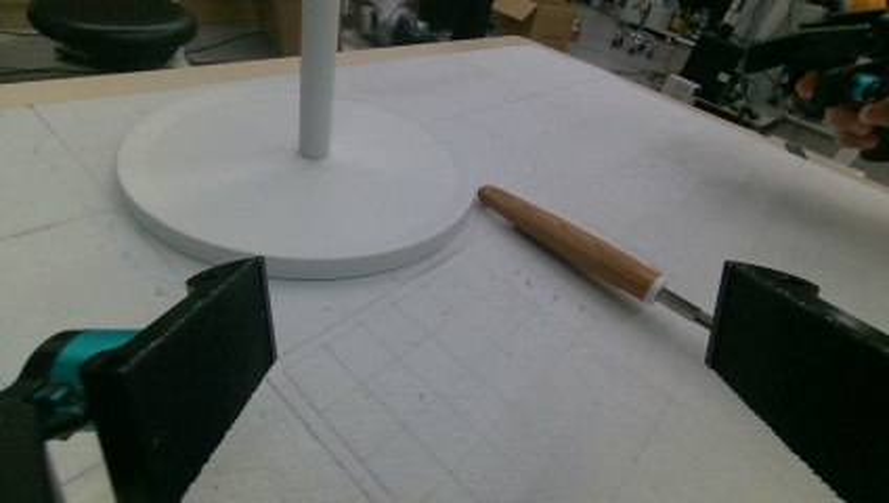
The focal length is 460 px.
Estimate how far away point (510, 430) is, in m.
0.176
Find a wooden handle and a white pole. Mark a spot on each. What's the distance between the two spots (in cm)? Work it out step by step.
Wooden handle: pixel (579, 246), depth ≈ 25.2 cm
White pole: pixel (321, 74), depth ≈ 25.0 cm
Gap in the image plane ≈ 17.1 cm
Depth gap = 25.2 − 25.0 = 0.2 cm
Total distance = √(gap in the image plane² + depth gap²) = √(17.1² + 0.2²) = 17.1 cm
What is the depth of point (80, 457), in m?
0.129
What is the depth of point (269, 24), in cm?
211.6
